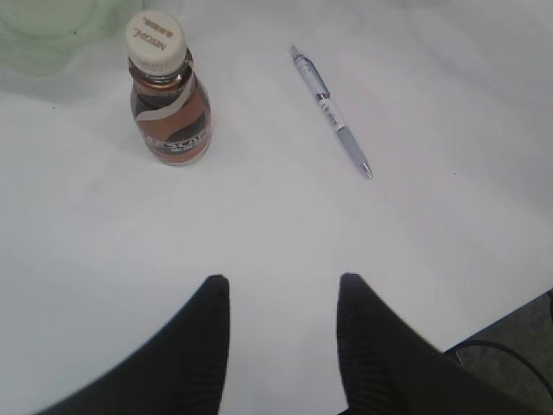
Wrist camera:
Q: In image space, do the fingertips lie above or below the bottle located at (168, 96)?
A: below
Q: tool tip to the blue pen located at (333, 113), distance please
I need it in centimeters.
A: 31.5
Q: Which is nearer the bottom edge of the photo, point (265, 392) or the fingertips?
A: point (265, 392)
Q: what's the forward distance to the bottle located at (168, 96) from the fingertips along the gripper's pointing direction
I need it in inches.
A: 6.9
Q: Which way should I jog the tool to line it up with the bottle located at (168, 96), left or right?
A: left
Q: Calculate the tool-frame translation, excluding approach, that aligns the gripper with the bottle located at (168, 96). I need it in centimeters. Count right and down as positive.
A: (-7.2, -3.3)
